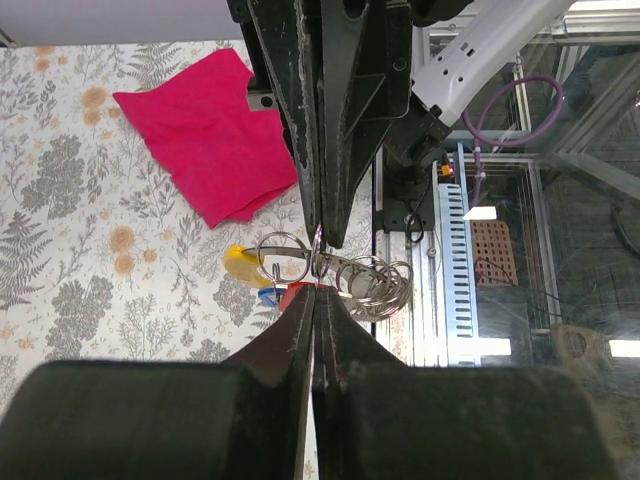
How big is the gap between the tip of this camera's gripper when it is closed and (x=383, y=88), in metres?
0.095

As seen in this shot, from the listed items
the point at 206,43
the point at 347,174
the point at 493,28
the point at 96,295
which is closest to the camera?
the point at 347,174

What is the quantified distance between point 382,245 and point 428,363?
165 mm

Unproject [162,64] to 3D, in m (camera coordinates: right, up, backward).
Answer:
(-0.282, 0.318, -0.678)

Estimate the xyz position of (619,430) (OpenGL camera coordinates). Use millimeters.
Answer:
(344, -214, -445)

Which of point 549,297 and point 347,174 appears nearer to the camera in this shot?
point 347,174

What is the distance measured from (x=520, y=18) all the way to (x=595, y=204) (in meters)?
0.304

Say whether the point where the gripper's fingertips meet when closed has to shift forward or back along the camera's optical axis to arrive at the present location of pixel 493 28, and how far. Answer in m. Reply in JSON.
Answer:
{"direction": "forward", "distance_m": 0.238}

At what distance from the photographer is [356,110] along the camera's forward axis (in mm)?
152

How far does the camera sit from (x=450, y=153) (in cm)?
58.7

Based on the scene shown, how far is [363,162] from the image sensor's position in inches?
6.55

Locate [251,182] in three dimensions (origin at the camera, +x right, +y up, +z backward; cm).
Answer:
(-10.1, 8.9, -55.5)

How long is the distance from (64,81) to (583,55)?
898 mm

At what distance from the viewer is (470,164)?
22.64 inches

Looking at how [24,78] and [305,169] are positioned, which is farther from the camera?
[24,78]

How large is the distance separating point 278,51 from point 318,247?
6.8 cm

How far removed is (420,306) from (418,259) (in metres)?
0.064

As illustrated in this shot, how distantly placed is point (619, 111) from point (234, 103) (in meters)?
0.599

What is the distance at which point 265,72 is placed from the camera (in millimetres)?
183

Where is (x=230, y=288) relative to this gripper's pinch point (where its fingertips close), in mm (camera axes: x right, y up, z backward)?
(-122, -41, -385)

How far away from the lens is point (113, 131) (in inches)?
25.13

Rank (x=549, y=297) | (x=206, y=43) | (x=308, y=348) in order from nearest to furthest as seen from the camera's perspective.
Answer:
(x=308, y=348)
(x=549, y=297)
(x=206, y=43)

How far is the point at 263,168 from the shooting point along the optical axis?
562mm

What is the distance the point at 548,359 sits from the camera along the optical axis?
475mm

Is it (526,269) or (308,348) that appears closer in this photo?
(308,348)

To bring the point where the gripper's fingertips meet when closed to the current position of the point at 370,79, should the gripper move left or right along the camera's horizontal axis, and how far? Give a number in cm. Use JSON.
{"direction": "right", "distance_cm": 2.4}

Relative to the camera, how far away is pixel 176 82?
0.642 m
